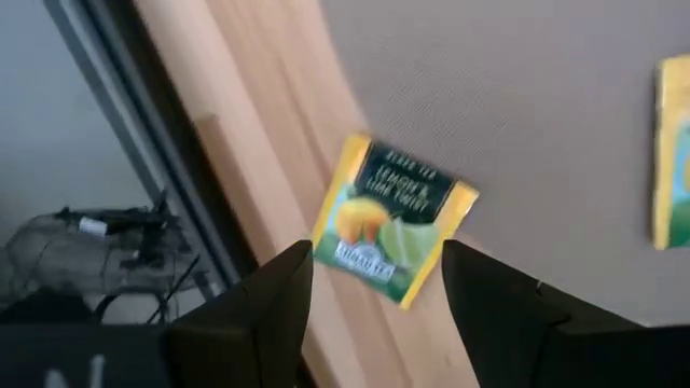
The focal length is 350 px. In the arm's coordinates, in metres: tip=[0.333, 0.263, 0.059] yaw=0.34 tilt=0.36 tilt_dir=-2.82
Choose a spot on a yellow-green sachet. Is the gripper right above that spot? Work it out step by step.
Yellow-green sachet: at (394, 220)
Where the gripper would land: (418, 194)
Offset right in the picture ≈ -0.012 m
Offset up in the picture ≈ -0.015 m
Picture right, in the arm's axes = (cos(yaw), sin(yaw)) = (cos(0.34), sin(0.34)) = (0.943, 0.333)
Picture up, in the arm's axes = (-sin(yaw), cos(yaw)) = (-0.333, 0.943)
Move = offset right · picture right + offset up · picture up = -0.012 · (0.943, 0.333) + (-0.015) · (-0.333, 0.943) = (-0.006, -0.018) m
New position = tip + move = (0.333, 0.263) + (-0.006, -0.018) = (0.327, 0.245) m
Distance to move = √((-0.006)² + (-0.018)²) = 0.019 m
Lined up (within 0.02 m)? 0.019 < 0.02, so yes
